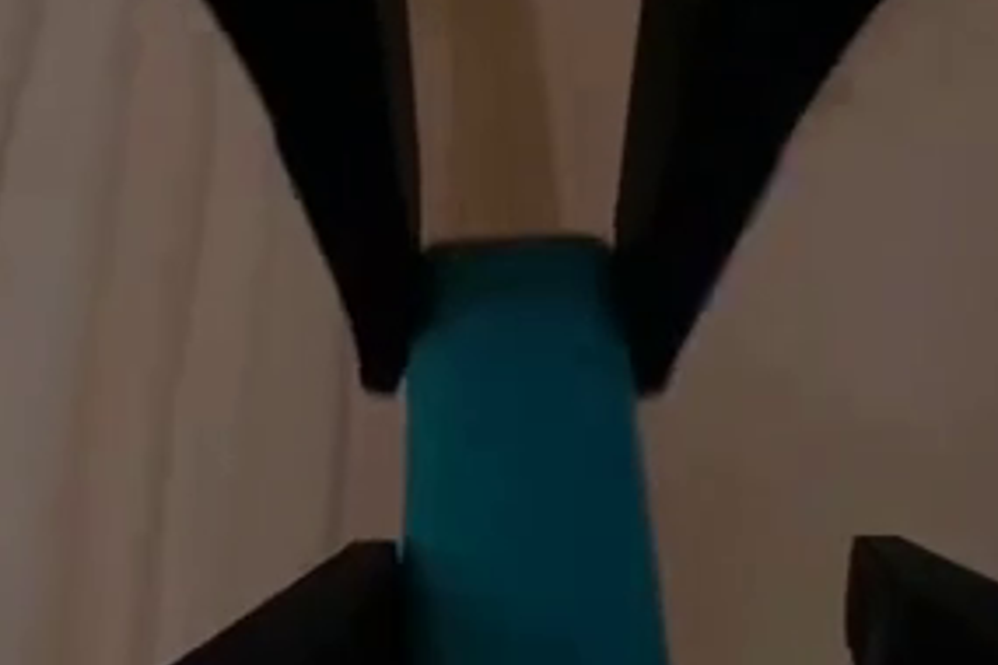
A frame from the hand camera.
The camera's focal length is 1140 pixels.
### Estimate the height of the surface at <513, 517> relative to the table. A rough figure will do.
Relative to the table, the height of the surface at <513, 517> is 12 cm.

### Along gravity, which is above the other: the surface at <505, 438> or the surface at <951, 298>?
The one that's higher is the surface at <505, 438>.

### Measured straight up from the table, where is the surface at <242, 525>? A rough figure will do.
Relative to the table, the height of the surface at <242, 525> is 0 cm.

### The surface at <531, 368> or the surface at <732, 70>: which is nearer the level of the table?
Of the surface at <531, 368> and the surface at <732, 70>, the surface at <531, 368> is lower.

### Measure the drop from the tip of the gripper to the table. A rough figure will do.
The tool tip's height over the table is 11 cm.

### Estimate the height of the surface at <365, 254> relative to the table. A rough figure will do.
Measured up from the table, the surface at <365, 254> is at 12 cm.

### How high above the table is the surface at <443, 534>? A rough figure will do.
Measured up from the table, the surface at <443, 534> is at 12 cm.

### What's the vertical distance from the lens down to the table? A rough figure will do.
The camera is 22 cm above the table.

